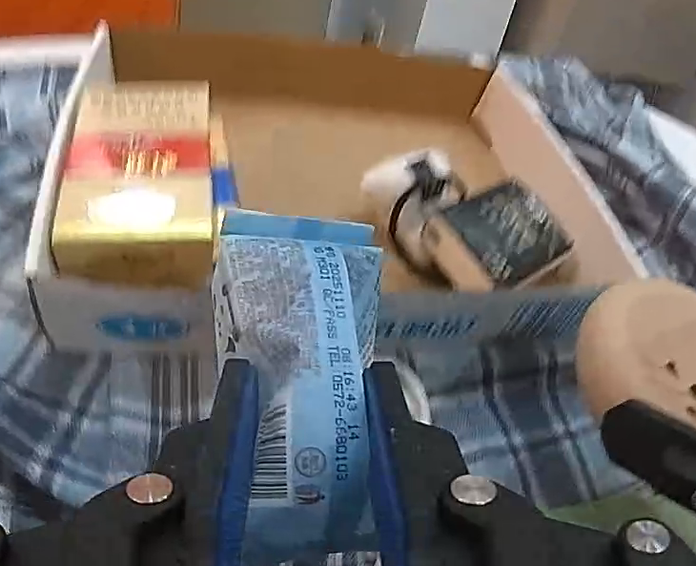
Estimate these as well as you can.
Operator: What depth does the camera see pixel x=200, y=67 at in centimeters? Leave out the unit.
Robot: 29.9
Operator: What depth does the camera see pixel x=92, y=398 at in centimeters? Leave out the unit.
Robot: 18.1
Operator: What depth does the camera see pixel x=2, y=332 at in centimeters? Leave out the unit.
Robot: 18.8
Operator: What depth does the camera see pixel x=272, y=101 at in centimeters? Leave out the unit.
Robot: 32.1
